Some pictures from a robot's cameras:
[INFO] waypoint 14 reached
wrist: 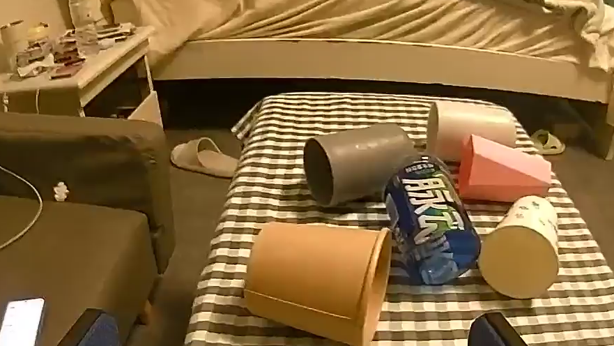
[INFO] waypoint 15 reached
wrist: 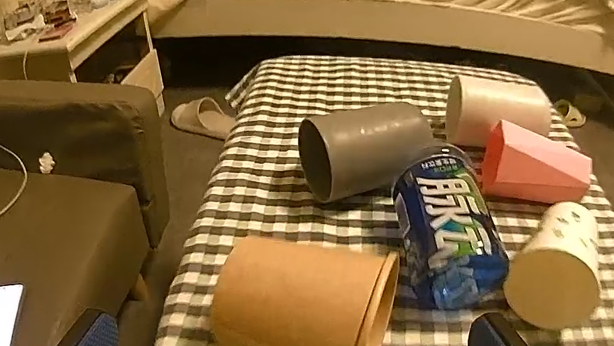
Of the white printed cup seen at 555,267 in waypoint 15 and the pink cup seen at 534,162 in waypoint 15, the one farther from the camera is the pink cup.
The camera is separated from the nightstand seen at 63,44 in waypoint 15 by eighty-two centimetres.
